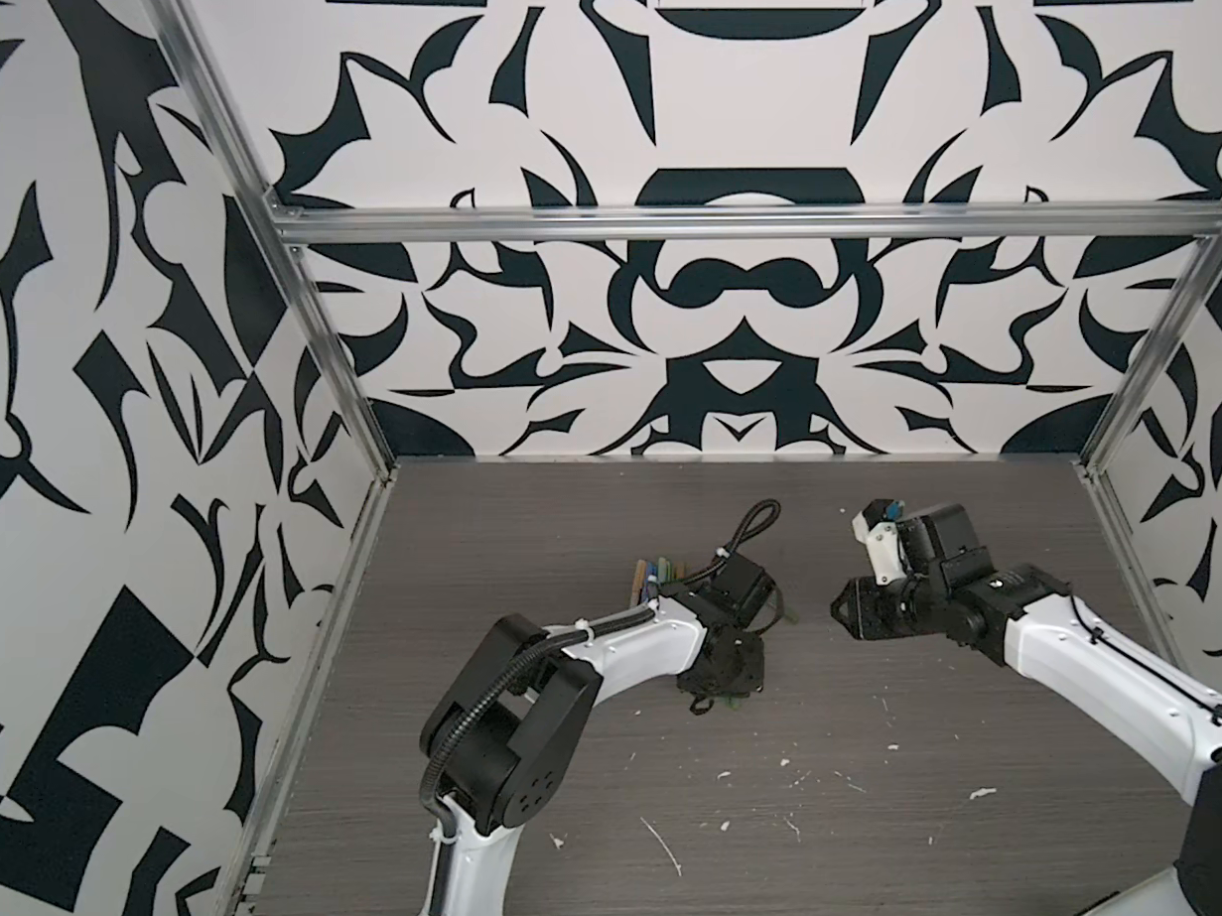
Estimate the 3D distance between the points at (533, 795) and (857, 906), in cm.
45.2
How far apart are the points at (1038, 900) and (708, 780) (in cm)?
38.6
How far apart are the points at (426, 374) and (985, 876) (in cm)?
103.2
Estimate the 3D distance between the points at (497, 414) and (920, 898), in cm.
92.6
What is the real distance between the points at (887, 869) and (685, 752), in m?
0.265
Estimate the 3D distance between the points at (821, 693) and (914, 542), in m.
0.341
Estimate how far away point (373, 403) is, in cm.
121.2
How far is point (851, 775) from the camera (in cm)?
90.6
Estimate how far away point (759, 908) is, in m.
0.813
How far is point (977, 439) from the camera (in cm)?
127.6
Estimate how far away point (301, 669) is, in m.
1.056
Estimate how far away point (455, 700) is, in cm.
54.5
